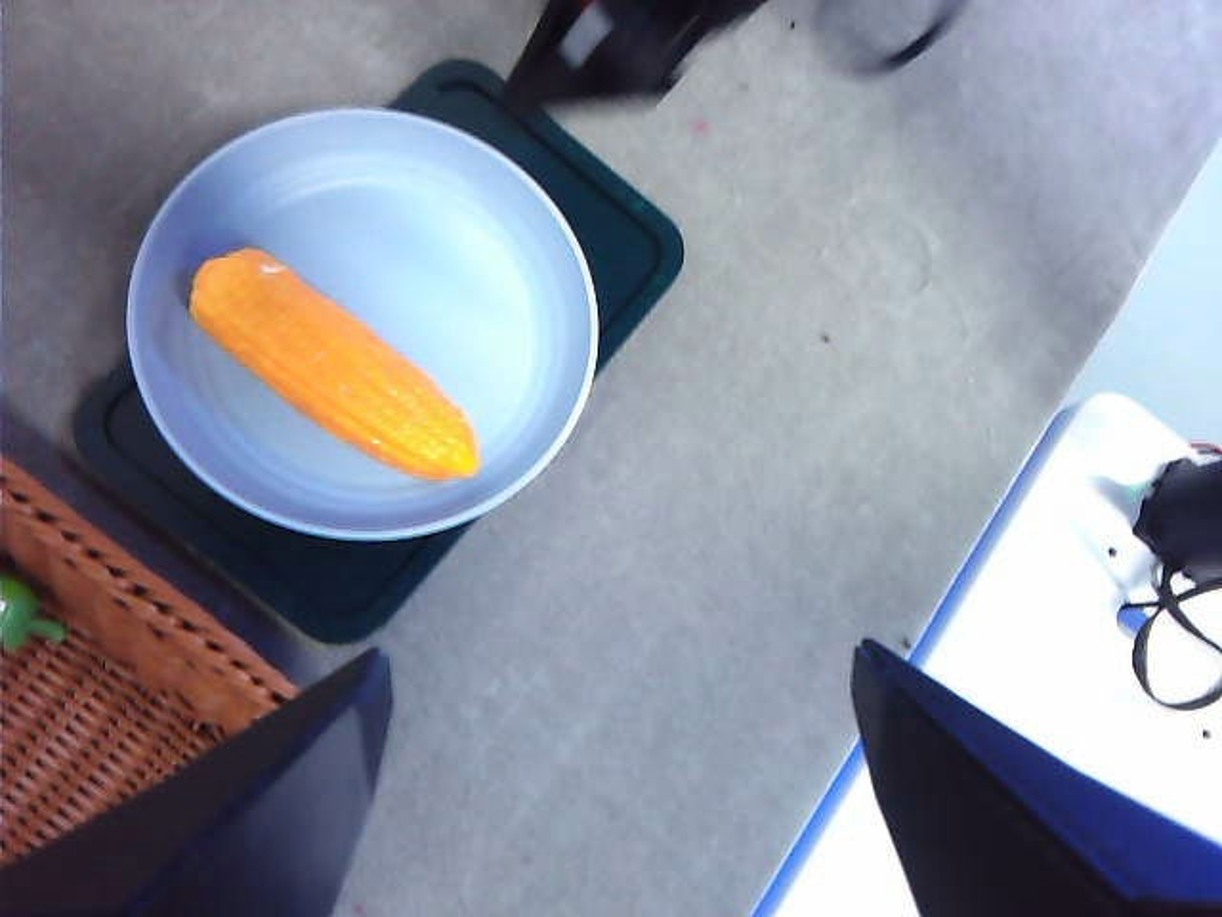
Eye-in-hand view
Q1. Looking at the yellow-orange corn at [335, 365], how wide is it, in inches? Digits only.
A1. 1.8

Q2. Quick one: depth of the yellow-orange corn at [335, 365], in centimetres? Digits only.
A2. 36.8

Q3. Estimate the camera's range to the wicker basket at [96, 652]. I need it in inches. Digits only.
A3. 14.1

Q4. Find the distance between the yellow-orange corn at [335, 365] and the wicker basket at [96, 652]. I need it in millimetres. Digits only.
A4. 152

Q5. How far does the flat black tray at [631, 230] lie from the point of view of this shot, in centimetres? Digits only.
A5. 45.7

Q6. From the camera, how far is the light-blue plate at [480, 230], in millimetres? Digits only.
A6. 439

